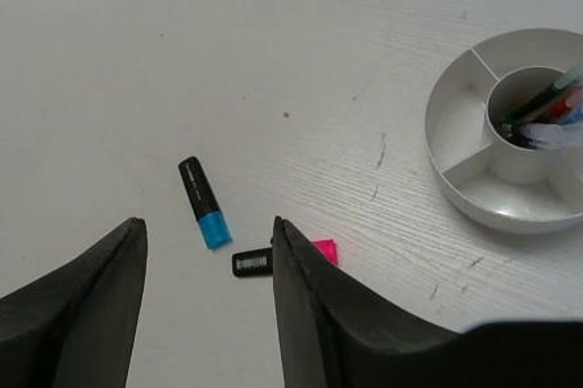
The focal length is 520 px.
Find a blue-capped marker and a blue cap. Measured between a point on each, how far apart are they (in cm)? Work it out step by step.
Blue-capped marker: pixel (202, 201), depth ≈ 55.2 cm
Blue cap: pixel (214, 230), depth ≈ 53.7 cm
Offset across the image ≈ 3.2 cm
Depth offset = 55.2 - 53.7 = 1.5 cm
Straight-line distance = sqrt(offset across the image^2 + depth offset^2) = sqrt(3.2^2 + 1.5^2) = 3.5 cm
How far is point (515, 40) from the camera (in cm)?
39.6
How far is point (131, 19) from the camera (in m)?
0.682
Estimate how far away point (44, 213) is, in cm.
65.7
